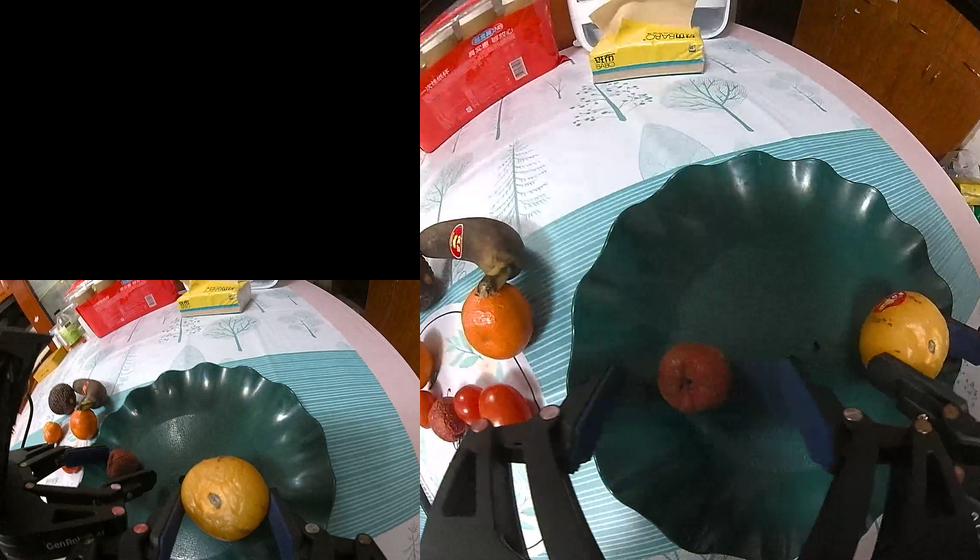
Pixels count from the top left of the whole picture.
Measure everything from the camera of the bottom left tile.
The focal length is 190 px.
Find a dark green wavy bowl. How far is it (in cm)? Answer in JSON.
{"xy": [225, 390], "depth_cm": 18.3}
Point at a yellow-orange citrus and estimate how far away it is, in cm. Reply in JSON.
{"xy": [225, 497], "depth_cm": 9.6}
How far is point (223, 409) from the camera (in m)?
0.181
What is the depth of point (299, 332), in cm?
24.0
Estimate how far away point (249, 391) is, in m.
0.174
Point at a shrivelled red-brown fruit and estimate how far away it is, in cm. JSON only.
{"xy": [120, 462], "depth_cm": 15.1}
